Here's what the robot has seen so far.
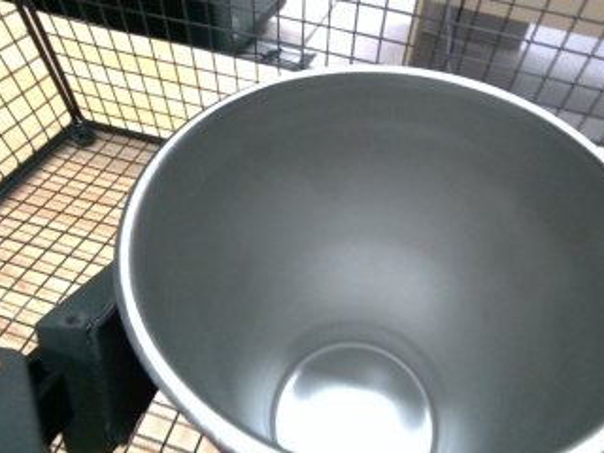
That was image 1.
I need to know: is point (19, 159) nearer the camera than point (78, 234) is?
no
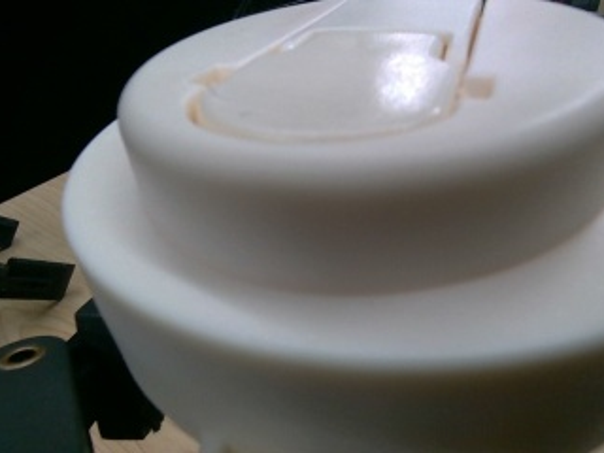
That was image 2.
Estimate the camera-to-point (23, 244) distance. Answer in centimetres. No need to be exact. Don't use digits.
thirty-four centimetres
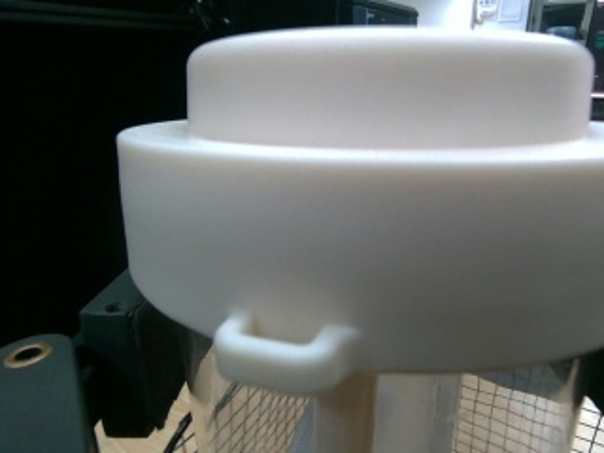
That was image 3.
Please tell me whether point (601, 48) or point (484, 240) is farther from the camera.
point (601, 48)
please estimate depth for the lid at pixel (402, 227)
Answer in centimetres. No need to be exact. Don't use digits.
four centimetres
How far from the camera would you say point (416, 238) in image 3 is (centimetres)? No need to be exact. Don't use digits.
four centimetres
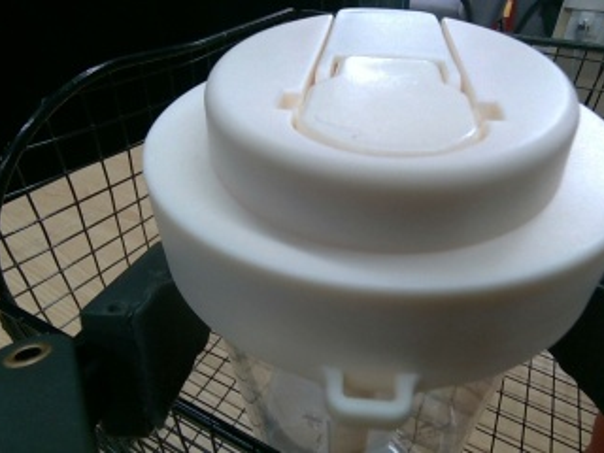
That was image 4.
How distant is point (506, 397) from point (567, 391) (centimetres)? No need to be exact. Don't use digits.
four centimetres
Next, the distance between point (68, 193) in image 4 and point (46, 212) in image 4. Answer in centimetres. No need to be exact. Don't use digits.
three centimetres
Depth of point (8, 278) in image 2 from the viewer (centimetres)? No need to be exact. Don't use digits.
twenty-four centimetres
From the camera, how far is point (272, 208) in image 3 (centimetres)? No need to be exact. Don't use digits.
five centimetres
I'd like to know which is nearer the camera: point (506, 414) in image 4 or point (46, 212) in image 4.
point (506, 414) in image 4
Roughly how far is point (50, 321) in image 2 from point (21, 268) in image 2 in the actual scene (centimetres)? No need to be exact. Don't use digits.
four centimetres
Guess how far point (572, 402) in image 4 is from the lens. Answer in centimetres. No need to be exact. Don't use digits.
twenty-one centimetres
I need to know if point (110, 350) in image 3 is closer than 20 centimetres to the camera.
yes
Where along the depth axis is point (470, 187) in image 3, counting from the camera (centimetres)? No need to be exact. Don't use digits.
four centimetres
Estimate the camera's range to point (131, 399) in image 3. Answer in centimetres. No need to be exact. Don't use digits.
seven centimetres
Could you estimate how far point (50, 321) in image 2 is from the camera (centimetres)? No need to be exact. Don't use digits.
twenty-six centimetres
